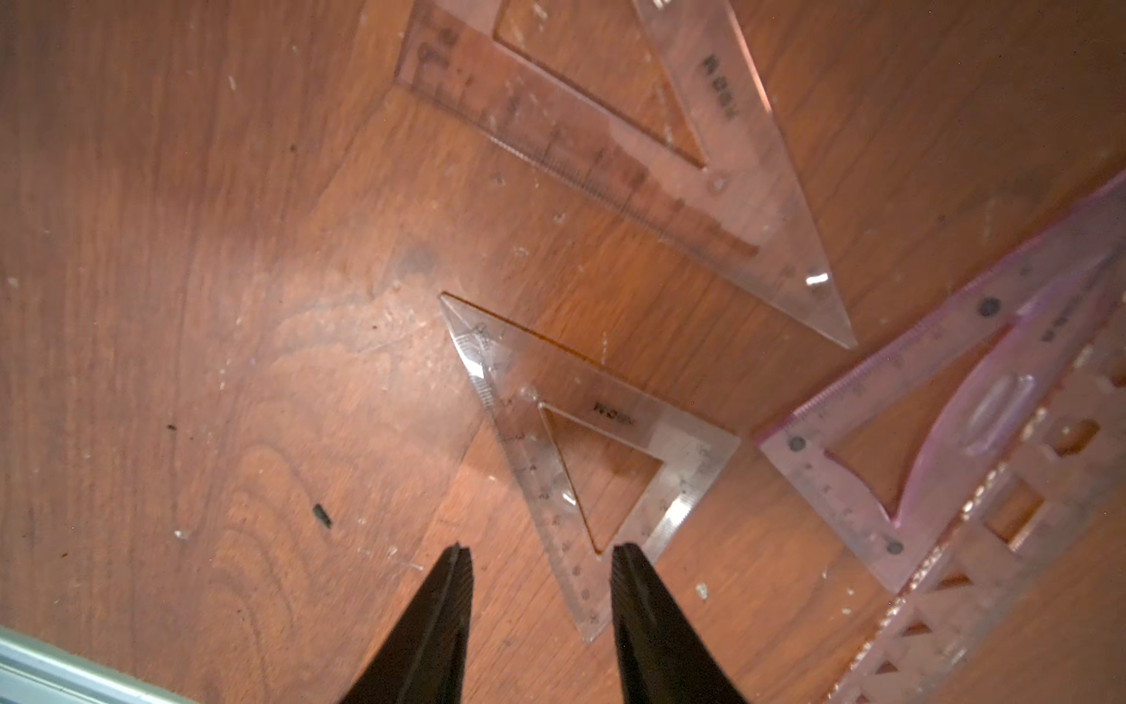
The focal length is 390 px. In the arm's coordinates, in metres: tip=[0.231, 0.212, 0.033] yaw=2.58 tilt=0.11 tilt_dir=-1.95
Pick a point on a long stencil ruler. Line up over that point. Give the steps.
Long stencil ruler: pixel (983, 524)
Going straight down, the gripper lands at: (553, 499)
Gap right in the image ≈ 0.128 m
Gap up in the image ≈ -0.004 m
Image right, in the arm's axes = (cos(yaw), sin(yaw)) = (cos(2.58), sin(2.58)) = (-0.846, 0.533)
Image up, in the arm's axes = (-sin(yaw), cos(yaw)) = (-0.533, -0.846)
Move = gap right × image right + gap up × image up = 0.128 × (-0.846, 0.533) + (-0.004) × (-0.533, -0.846) = (-0.106, 0.072) m
Goal = tip + move = (0.231, 0.212) + (-0.106, 0.072) = (0.125, 0.284) m
Length of the move = √((-0.106)² + 0.072²) = 0.128 m
Lined up before moving (within 0.02 m)? 0.128 ≥ 0.02, so no
